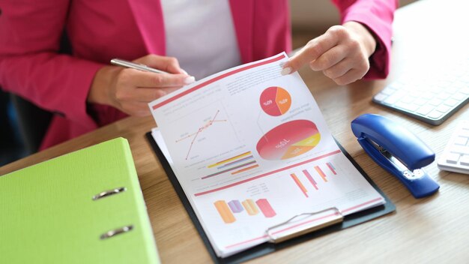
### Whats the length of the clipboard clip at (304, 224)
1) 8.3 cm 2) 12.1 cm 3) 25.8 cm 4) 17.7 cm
1) 8.3 cm

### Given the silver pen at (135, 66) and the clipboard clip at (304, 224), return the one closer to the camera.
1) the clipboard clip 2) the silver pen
1) the clipboard clip

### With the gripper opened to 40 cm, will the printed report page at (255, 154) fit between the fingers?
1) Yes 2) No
1) Yes

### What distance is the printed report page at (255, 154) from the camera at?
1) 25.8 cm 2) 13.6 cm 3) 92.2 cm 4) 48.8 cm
3) 92.2 cm

